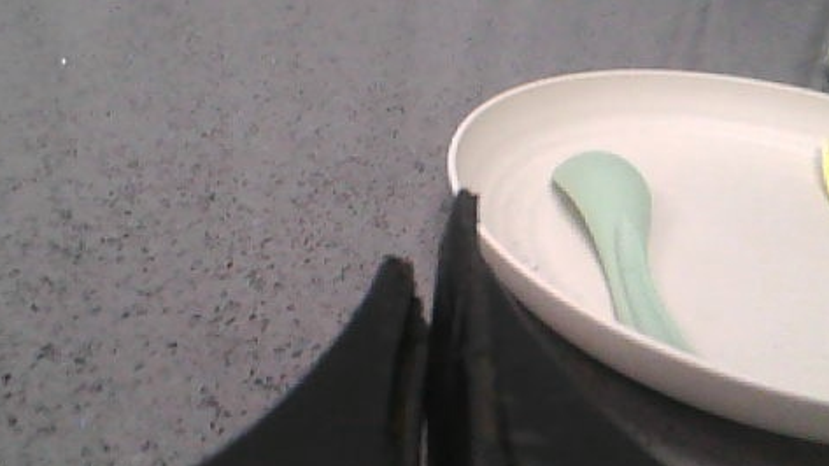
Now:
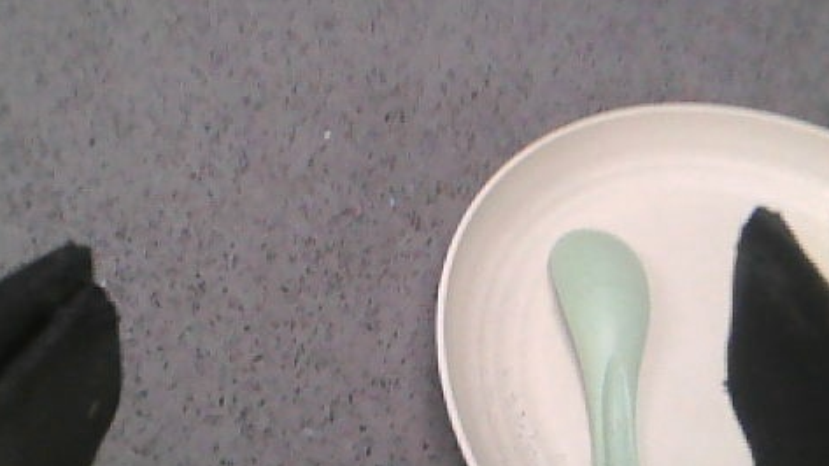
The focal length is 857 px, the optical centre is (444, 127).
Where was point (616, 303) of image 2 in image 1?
[618, 193]
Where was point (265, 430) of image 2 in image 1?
[275, 283]
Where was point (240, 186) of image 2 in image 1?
[250, 141]
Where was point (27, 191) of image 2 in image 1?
[42, 138]
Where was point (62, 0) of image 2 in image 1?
[86, 39]
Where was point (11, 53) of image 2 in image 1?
[35, 64]
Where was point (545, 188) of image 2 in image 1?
[542, 130]
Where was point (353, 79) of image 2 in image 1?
[355, 88]
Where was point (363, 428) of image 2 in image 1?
hidden
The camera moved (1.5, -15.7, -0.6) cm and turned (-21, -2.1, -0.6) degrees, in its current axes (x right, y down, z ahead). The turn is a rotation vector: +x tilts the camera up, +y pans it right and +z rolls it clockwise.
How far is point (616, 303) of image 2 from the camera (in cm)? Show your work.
Match in image 1: (618, 193)
Lens distortion: small
Corrected for the turn = (618, 193) rotated by (21, 2.1, 0.6) degrees = (660, -127)
Parallax in y = -127 − 303 = -430 px
Pixels from centre = -127 − 127 = -254 px
Depth = (focal length × move down − pixels from centre × move ahead) / parallax = (857 × (-15.7) − (-254) × (-0.6)) / (-430) = (-13454.9 − 152.4) / (-430) = -13607.3 / (-430) = 31.6 cm
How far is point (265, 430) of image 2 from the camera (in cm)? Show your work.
Match in image 1: (275, 283)
Lens distortion: small
Corrected for the turn = (275, 283) rotated by (21, 2.1, 0.6) degrees = (308, -36)
Parallax in y = -36 − 430 = -466 px
Pixels from centre = -36 − 127 = -163 px
Depth = (focal length × move down − pixels from centre × move ahead) / parallax = (857 × (-15.7) − (-163) × (-0.6)) / (-466) = (-13454.9 − 97.8) / (-466) = -13552.7 / (-466) = 29.1 cm
